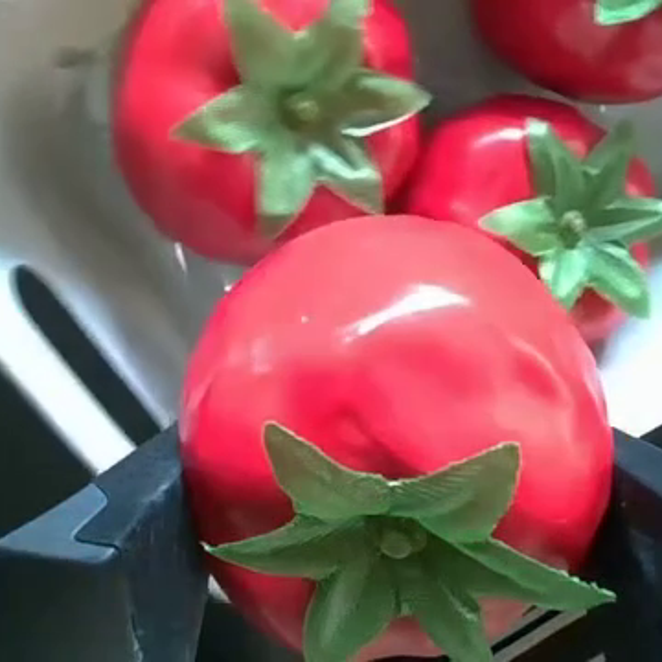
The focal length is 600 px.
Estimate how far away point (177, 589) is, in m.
0.077
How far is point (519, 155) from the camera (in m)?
0.136
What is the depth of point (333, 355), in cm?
7.7
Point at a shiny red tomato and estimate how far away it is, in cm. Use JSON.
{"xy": [284, 164], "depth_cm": 11.9}
